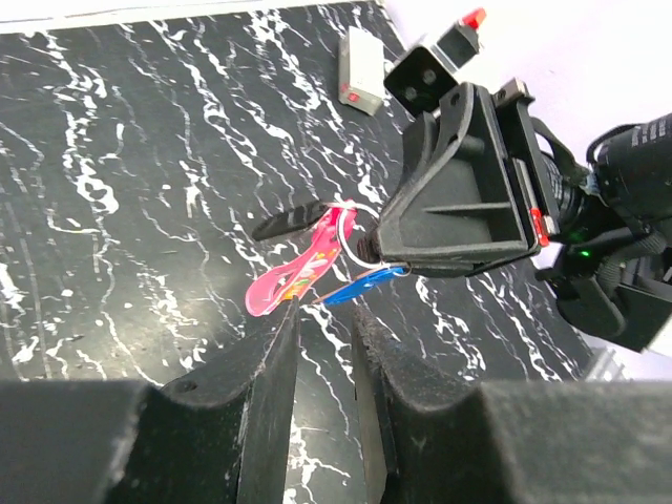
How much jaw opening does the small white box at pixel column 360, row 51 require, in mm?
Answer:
63
